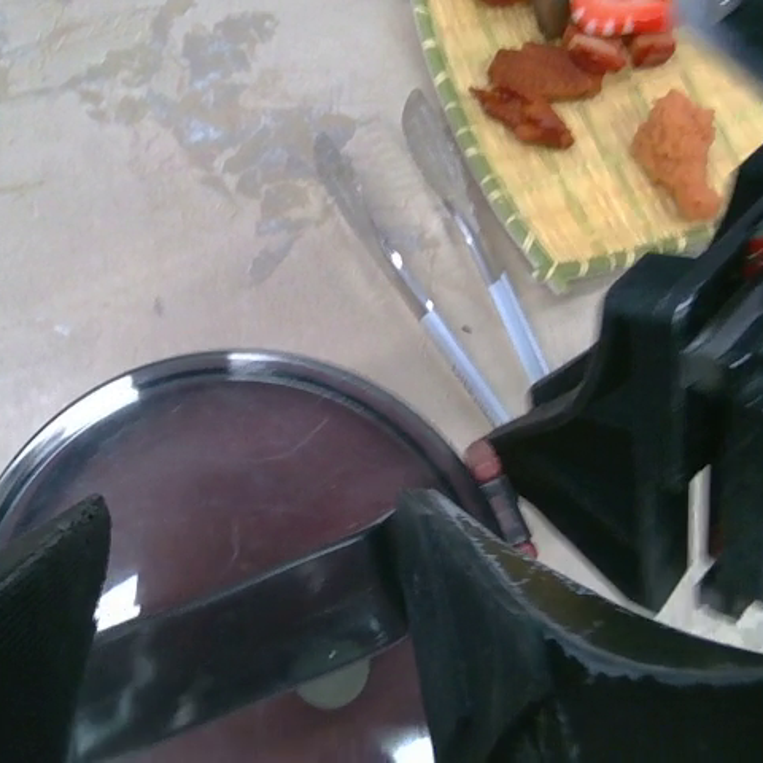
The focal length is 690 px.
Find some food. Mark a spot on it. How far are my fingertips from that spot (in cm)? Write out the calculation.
Where the fingertips would meet: pixel (264, 500), depth ≈ 14.8 cm
Food: pixel (673, 151), depth ≈ 36.3 cm
Ahead = object depth - fingertip depth = 36.3 - 14.8 = 21.5 cm
Right of the fingertips ≈ 20.7 cm
Down from the fingertips ≈ -15.1 cm
Straight-line distance = sqrt(ahead^2 + right^2 + down^2) = sqrt(21.5^2 + 20.7^2 + (-15.1)^2) = 33.4 cm
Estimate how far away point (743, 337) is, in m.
0.13
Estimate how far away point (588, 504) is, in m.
0.18
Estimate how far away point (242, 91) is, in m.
0.40
